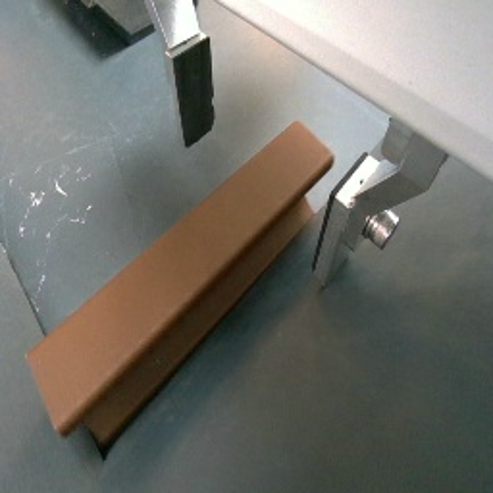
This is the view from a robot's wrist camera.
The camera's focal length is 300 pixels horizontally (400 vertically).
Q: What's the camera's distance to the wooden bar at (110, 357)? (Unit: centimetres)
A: The wooden bar at (110, 357) sits about 11.8 cm away.
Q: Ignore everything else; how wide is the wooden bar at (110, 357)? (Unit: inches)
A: Approximately 1.8 in.
